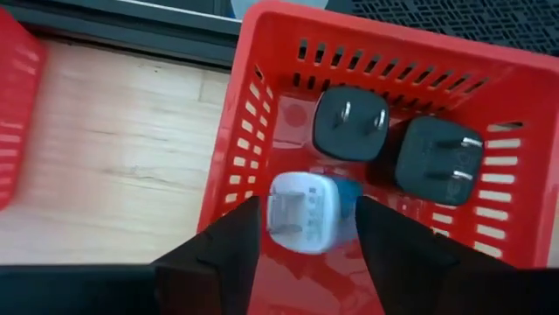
(1) From the camera's point of view, which is nearer: the spot at (340,166) or the white charger plug at (301,213)?
A. the spot at (340,166)
B. the white charger plug at (301,213)
Solution: B
(2) What's the distance from my viewpoint to the spot at (186,128)?
A. 5.8 inches
B. 10.3 inches
Solution: A
(3) What's the camera depth reading for the spot at (86,115)?
A. 8.3 inches
B. 11.8 inches
C. 16.9 inches
D. 5.8 inches
Solution: D
(4) What depth would a depth sensor at the camera report for the spot at (251,19)?
A. 2.0 inches
B. 3.6 inches
Solution: B
(5) Work out how far the spot at (164,141) is from the camera's viewpoint.
A. 2.7 inches
B. 5.8 inches
Solution: B
(6) How far does the spot at (161,72) lie from the point of view of this shot?
A. 16.8 inches
B. 5.9 inches
C. 9.9 inches
Solution: B
(7) Depth of the spot at (4,172) from the viewer?
A. 19.4 inches
B. 2.8 inches
C. 5.3 inches
D. 10.1 inches
Solution: C
